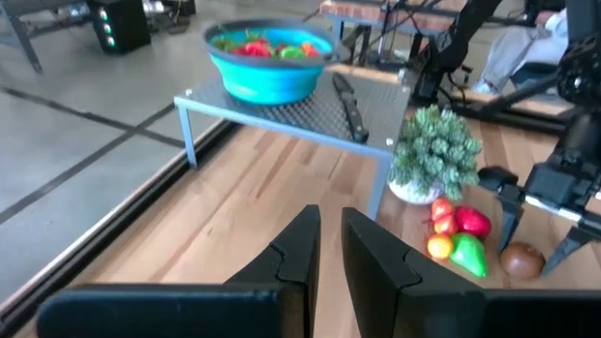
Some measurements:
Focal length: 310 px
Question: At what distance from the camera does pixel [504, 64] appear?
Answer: Around 1983 millimeters.

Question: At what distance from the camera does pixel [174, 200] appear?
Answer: Around 482 millimeters.

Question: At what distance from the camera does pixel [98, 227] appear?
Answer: Around 418 millimeters.

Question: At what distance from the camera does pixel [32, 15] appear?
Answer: Around 3198 millimeters.

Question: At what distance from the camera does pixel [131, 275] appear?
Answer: Around 380 millimeters.

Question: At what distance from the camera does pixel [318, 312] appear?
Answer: Around 359 millimeters.

